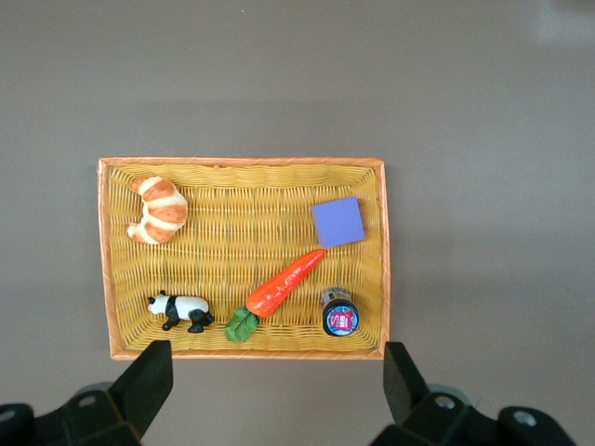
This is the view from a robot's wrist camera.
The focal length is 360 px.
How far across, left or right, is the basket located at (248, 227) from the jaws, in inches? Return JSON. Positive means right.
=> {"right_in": -2.7}
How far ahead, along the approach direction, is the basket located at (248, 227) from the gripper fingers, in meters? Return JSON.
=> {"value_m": 0.394}
